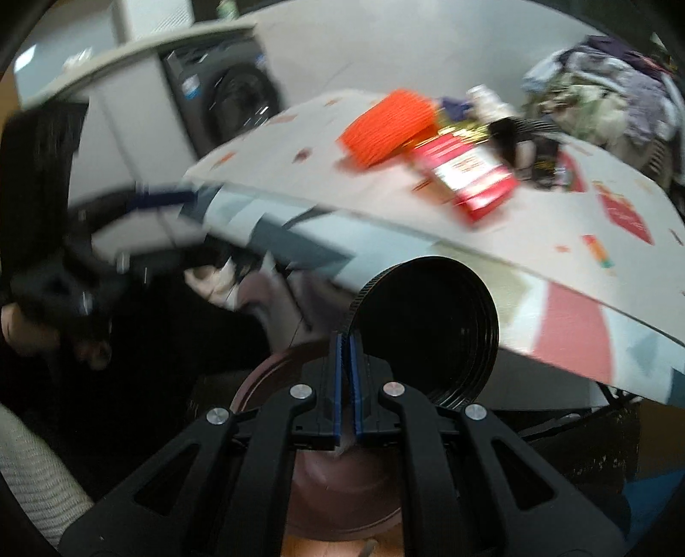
Between the black lid located at 428,330 and the bin located at 274,377, the distance is 25.2 cm.
The actual distance between pixel 449,352 and pixel 348,122 is close to 43.4 cm.
Pixel 524,217 is farther from the camera than pixel 391,299 by 6.5 cm.
Taking depth into account, pixel 497,395 and pixel 558,339 are 53.6 cm apart.
In camera coordinates, the black lid located at 428,330 has a depth of 15.0 cm.
When pixel 348,122 and the bin located at 274,377 are compared by camera distance, the farther is pixel 348,122.
Along the camera's viewing axis, pixel 497,395 is 53.8 cm out.
